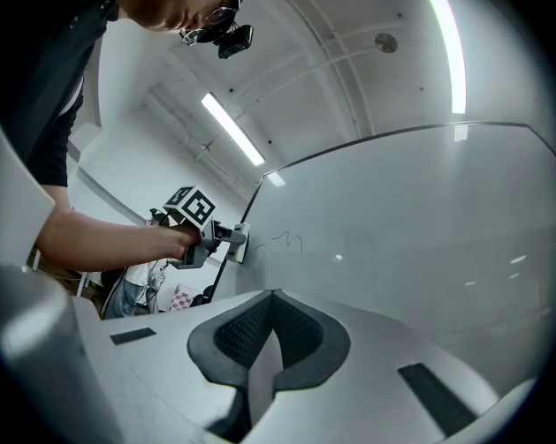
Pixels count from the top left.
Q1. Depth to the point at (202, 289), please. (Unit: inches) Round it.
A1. 86 inches

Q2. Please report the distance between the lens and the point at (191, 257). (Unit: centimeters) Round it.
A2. 24 centimeters

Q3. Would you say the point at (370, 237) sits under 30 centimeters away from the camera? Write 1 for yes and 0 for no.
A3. 1

